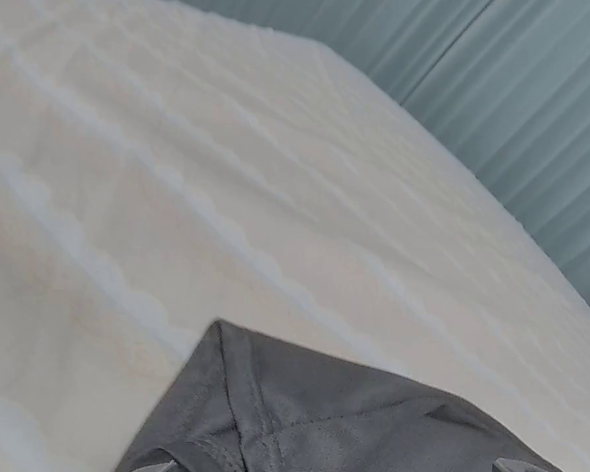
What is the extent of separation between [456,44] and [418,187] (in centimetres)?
102.3

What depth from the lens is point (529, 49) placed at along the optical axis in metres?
1.045

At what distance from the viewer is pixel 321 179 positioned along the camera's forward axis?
0.336 metres

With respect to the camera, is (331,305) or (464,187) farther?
(464,187)

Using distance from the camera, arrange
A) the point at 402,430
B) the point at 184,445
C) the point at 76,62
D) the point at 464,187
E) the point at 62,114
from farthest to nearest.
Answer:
the point at 464,187, the point at 76,62, the point at 62,114, the point at 402,430, the point at 184,445

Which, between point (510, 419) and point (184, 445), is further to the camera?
point (510, 419)

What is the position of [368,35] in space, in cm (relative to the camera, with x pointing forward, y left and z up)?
(129.6, -27.2, 82.2)

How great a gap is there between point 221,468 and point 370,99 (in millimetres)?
883

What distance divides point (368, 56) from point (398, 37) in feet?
0.472

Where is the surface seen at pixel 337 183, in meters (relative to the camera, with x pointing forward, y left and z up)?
(0.349, -0.043, 0.054)

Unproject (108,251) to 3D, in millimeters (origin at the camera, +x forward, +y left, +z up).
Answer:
(159, 92, -5)

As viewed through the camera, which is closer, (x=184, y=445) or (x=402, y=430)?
(x=184, y=445)

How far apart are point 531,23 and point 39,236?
5.011ft

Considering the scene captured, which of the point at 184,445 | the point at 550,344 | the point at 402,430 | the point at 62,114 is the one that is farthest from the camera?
the point at 550,344

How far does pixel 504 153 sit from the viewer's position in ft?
4.015

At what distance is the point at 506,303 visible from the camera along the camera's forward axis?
40.7cm

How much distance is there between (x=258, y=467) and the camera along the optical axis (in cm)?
11.5

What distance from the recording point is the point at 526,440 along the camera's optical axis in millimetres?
221

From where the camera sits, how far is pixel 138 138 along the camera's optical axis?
0.231 m

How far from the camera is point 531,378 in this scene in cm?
30.4

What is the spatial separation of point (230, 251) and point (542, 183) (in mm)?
1449

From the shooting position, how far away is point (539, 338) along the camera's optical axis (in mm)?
405

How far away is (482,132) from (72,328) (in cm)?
146.0
